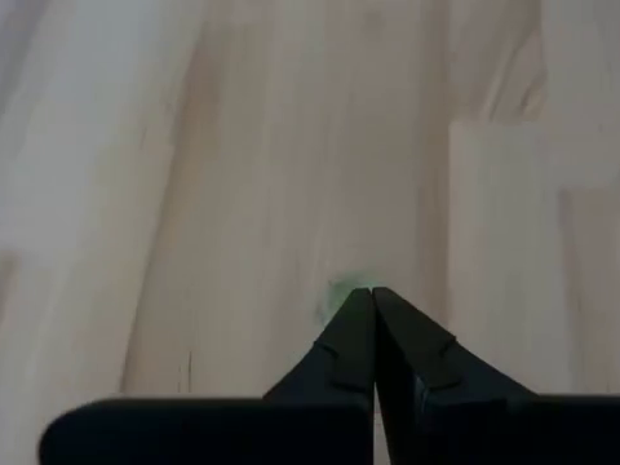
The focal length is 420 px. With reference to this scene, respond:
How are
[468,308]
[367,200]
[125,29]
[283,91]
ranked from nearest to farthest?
[468,308], [367,200], [283,91], [125,29]

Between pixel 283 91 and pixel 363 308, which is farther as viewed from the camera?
pixel 283 91

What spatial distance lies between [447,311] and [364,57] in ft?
0.445

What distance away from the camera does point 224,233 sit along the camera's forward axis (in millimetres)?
199

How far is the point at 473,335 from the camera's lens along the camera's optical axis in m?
0.164

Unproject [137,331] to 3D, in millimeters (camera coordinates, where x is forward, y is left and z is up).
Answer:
(191, 77, -45)

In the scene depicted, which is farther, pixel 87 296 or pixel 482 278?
pixel 87 296

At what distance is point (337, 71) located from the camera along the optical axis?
21.8 cm

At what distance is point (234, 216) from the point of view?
201 mm

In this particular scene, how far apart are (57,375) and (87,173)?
10.1cm

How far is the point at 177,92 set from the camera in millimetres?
232

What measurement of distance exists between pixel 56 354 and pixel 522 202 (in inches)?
8.67

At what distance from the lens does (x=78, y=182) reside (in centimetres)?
22.4

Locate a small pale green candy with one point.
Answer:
(341, 296)

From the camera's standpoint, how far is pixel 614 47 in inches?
7.63

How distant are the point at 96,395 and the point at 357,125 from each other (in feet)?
0.561

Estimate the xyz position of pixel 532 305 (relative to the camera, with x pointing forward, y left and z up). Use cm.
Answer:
(16.4, -9.0, -2.9)

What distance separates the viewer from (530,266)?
6.64 inches
